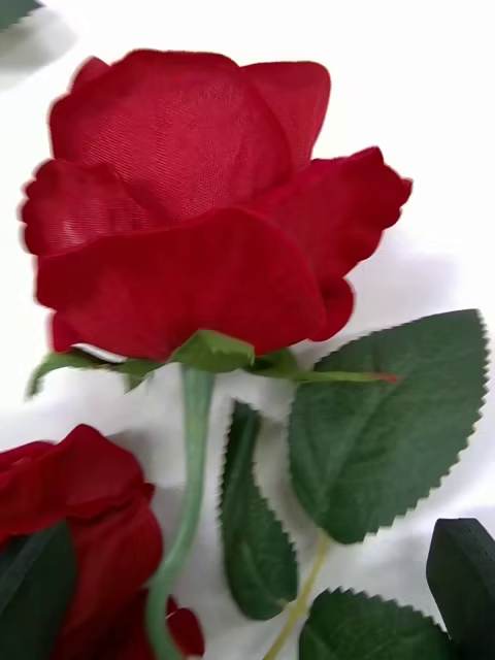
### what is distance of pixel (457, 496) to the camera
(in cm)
11.2 centimetres.

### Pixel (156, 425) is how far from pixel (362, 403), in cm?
6.4 centimetres.

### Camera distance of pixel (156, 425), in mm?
129 millimetres.

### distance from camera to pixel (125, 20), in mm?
145 millimetres.

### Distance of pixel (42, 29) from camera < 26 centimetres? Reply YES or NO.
YES.

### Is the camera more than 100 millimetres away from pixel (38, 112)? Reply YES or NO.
YES.

